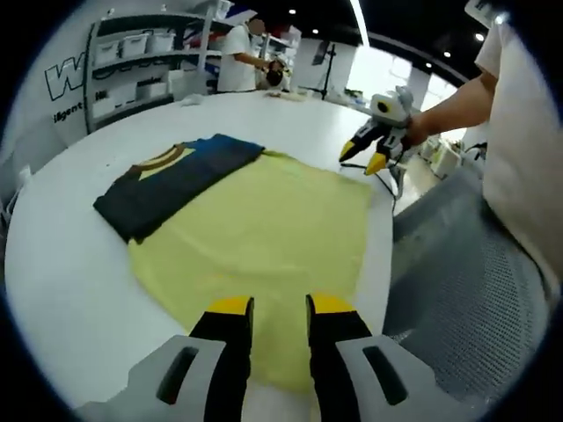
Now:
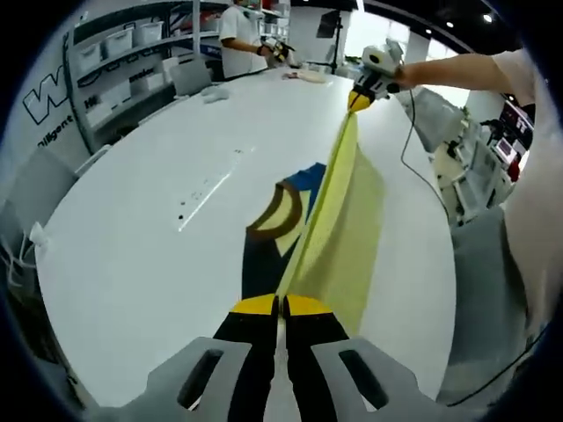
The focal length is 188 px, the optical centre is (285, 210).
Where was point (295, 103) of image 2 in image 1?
[255, 109]
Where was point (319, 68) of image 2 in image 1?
[307, 92]
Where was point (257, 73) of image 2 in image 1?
[245, 92]
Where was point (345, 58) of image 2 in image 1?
[344, 90]
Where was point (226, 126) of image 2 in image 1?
[183, 118]
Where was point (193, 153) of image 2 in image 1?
[147, 132]
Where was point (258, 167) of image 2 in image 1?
[181, 140]
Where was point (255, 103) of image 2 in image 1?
[220, 107]
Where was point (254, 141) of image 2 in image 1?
[194, 127]
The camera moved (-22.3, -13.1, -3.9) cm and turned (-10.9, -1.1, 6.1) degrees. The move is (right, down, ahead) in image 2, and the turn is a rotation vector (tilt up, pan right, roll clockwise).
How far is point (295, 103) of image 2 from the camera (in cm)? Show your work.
Match in image 1: (255, 109)
Lens distortion: too large to triangulate
Depth by eye ~ 71.5 cm
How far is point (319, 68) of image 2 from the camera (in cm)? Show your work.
Match in image 1: (307, 92)
Lens distortion: too large to triangulate
Depth by eye ~ 141.6 cm
